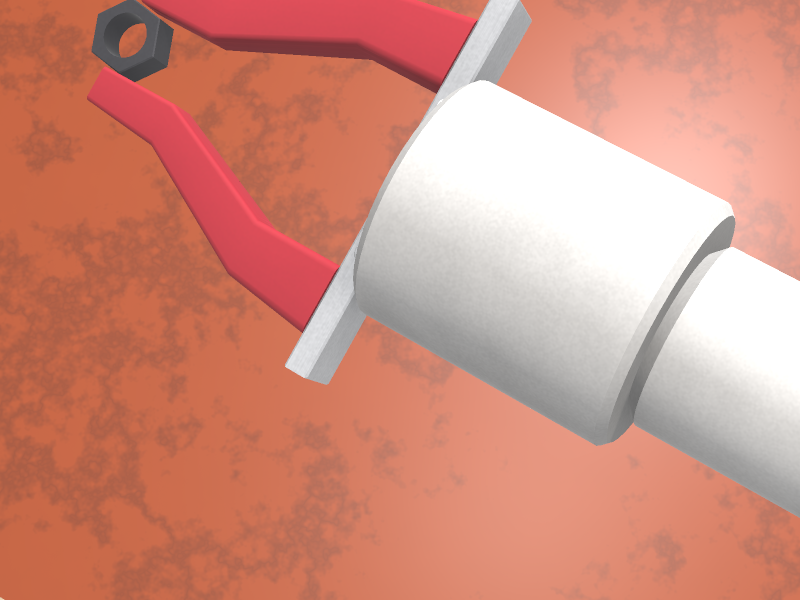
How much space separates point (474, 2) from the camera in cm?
176.4

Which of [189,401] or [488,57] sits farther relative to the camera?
[189,401]

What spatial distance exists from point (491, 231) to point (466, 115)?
0.027 m

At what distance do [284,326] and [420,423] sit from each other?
0.169 meters

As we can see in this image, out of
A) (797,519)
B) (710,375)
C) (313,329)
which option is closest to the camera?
(710,375)

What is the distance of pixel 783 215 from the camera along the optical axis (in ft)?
5.593

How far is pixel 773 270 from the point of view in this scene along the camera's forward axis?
0.339m

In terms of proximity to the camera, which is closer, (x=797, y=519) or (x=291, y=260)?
(x=291, y=260)

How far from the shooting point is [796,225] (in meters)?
1.702

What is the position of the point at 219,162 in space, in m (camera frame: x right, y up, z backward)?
(-0.041, 0.031, -0.379)

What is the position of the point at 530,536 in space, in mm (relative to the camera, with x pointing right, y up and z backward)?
(128, -231, -1626)

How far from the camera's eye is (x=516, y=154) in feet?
1.110

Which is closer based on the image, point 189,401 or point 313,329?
point 313,329

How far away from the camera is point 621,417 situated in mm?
348

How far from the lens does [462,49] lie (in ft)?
1.189

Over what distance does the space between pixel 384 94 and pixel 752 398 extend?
1.438 metres

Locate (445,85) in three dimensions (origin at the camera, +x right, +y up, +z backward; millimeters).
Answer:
(10, 47, -362)

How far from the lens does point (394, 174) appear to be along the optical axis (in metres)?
0.340

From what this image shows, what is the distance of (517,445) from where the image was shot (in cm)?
164.8

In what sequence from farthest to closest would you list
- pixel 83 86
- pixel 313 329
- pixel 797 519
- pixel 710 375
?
1. pixel 83 86
2. pixel 797 519
3. pixel 313 329
4. pixel 710 375

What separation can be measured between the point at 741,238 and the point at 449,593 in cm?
46.8

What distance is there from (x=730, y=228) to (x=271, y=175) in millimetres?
1386
